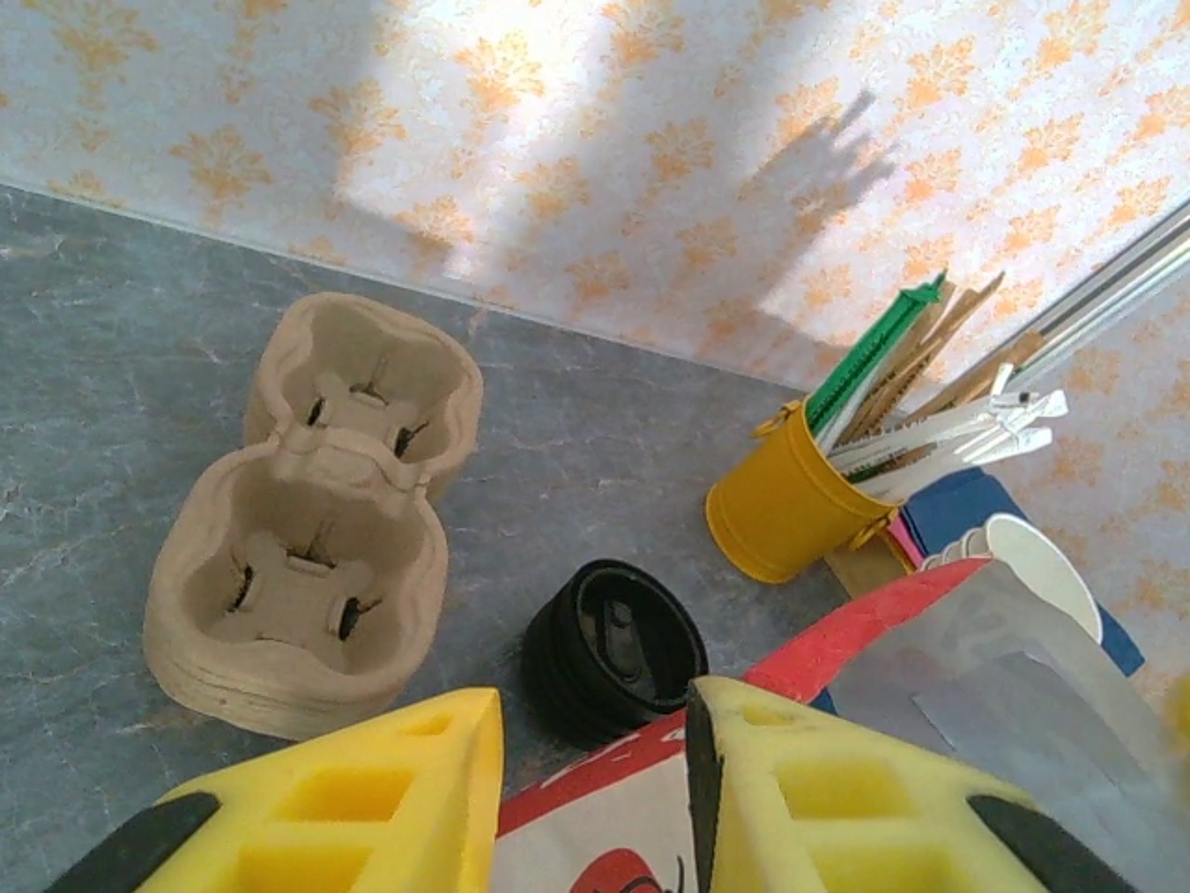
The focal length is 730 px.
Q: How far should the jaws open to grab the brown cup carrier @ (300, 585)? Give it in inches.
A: Approximately 4.1in
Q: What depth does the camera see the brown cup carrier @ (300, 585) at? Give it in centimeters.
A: Approximately 32.5cm
